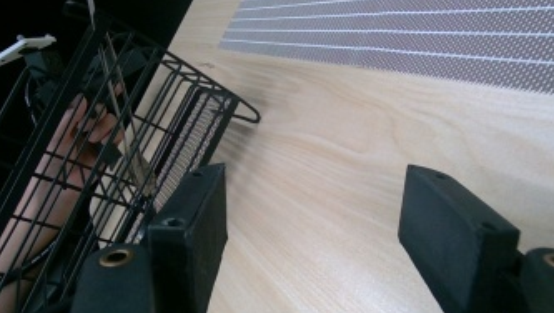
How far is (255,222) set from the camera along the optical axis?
24.8cm

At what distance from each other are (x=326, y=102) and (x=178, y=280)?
0.187 metres

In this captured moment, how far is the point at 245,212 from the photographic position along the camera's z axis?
0.856 ft

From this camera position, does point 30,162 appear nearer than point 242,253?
Yes

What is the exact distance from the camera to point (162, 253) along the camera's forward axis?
0.070m

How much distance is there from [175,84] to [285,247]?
0.335 metres

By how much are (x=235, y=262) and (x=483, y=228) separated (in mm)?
200

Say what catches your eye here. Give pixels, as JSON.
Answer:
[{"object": "basket", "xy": [93, 147]}]

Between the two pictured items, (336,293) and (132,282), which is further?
(336,293)

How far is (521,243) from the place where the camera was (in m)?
0.129

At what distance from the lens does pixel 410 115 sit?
187mm

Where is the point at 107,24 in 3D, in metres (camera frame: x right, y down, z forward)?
(-0.101, -0.079, 0.216)

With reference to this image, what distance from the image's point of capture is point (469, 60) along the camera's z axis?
0.567 feet

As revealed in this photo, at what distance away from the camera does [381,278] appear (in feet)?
0.539

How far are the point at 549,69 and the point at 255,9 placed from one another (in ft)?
0.972

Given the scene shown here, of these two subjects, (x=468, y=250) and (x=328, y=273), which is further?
(x=328, y=273)

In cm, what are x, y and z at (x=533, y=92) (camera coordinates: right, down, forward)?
(10.4, -2.6, 14.6)

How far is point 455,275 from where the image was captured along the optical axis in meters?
0.077
